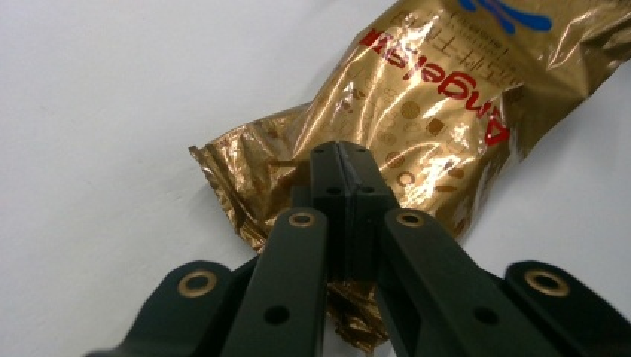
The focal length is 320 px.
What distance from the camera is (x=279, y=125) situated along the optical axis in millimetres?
116

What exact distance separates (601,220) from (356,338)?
122mm

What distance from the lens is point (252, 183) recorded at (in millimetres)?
104

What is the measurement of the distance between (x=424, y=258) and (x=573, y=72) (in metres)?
0.108

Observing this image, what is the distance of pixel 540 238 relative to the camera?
0.130 metres

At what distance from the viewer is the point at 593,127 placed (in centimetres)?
16.5

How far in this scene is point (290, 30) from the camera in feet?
0.613

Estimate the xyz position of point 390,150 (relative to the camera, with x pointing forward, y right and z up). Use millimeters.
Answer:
(106, 25, 9)

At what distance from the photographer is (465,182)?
0.104 m

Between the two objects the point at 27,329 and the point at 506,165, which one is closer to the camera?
the point at 27,329

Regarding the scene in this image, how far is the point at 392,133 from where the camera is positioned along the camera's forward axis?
0.108 meters

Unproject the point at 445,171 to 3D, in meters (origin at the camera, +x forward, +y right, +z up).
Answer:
(0.104, 0.042, 0.002)

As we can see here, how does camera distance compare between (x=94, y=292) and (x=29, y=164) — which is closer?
(x=94, y=292)

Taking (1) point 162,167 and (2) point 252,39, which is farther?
(2) point 252,39

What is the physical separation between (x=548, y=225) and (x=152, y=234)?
158 millimetres

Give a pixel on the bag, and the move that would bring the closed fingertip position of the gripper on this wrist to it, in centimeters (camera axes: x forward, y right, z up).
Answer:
(415, 95), offset (0.0, 2.5, 3.0)

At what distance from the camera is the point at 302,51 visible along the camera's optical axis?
0.583 ft

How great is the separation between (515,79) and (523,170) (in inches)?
2.01
